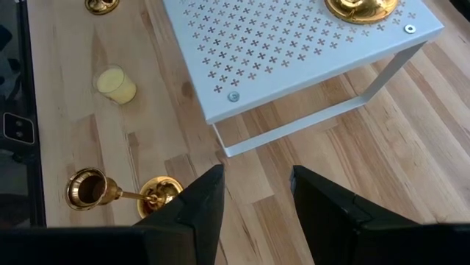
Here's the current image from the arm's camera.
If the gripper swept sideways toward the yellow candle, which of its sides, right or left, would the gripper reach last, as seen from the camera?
left

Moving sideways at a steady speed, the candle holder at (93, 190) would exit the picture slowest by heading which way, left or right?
right

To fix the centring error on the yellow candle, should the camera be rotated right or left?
left

